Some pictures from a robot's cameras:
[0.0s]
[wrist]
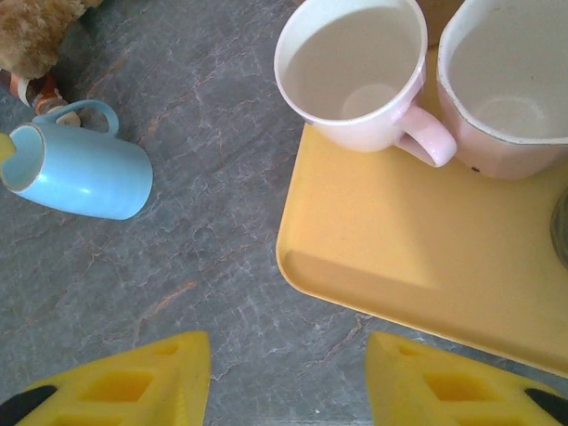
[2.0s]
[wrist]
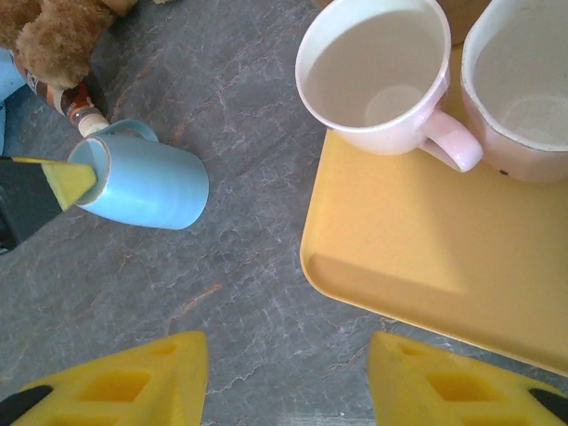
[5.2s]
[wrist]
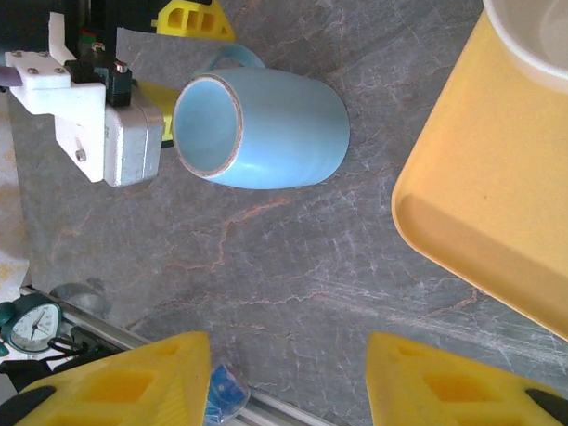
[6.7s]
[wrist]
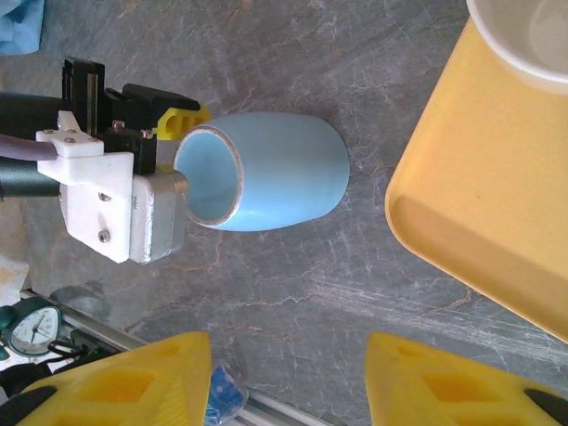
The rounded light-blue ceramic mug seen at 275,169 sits 8.2 inches from the camera.
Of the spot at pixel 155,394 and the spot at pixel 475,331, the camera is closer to the spot at pixel 155,394.
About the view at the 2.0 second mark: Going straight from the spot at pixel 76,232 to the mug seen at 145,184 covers 8.3 inches.
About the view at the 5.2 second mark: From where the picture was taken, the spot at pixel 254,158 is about 8.0 inches away.
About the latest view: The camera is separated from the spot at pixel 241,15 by 11.8 inches.
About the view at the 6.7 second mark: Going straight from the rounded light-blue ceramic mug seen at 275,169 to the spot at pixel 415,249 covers 4.1 inches.
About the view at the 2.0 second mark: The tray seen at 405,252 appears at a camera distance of 10.5 inches.
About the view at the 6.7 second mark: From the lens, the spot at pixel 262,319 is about 13.4 inches away.
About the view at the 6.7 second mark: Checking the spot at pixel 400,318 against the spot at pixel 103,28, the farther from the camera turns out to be the spot at pixel 103,28.
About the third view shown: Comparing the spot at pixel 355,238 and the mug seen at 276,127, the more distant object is the spot at pixel 355,238.
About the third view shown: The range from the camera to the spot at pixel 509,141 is 8.1 inches.
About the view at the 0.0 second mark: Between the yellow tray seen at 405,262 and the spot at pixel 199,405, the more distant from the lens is the yellow tray seen at 405,262.
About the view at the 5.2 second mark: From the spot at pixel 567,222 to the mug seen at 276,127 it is 6.6 inches.
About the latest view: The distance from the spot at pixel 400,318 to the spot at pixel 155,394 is 9.0 inches.
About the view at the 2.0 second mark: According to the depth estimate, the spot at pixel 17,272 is 20.0 inches from the camera.
